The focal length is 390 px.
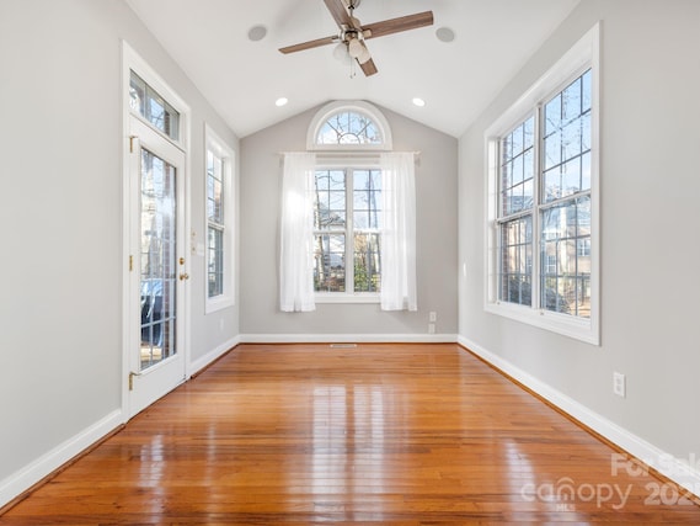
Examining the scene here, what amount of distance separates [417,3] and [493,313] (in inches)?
110

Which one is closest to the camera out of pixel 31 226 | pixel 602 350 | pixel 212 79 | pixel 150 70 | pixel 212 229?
pixel 31 226

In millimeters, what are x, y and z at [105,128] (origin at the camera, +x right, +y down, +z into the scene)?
(-1406, -770, 2210)

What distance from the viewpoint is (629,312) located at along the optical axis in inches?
80.2

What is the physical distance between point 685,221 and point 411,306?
3276 mm

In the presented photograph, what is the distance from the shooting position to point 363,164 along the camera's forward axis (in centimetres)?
496

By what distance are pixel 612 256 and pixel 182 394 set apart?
3.05 m

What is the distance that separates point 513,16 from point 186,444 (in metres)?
3.47

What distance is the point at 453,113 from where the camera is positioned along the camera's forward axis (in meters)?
4.38

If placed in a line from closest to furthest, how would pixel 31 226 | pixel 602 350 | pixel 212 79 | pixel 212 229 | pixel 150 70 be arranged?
pixel 31 226
pixel 602 350
pixel 150 70
pixel 212 79
pixel 212 229

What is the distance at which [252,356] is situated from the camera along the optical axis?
14.0 ft

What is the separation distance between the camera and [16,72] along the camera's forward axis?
5.27 feet

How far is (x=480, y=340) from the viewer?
167 inches

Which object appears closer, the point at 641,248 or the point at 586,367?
the point at 641,248

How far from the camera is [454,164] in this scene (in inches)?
195

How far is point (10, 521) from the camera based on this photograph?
1467mm

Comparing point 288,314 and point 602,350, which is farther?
point 288,314

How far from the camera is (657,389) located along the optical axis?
184 cm

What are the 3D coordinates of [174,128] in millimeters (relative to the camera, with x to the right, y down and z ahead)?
(-1470, -1120, 3223)

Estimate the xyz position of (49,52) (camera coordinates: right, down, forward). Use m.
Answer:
(-1.40, -0.98, 1.79)

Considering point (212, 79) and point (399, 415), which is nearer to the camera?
point (399, 415)

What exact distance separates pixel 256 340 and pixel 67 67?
11.8 ft

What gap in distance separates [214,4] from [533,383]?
3621 mm
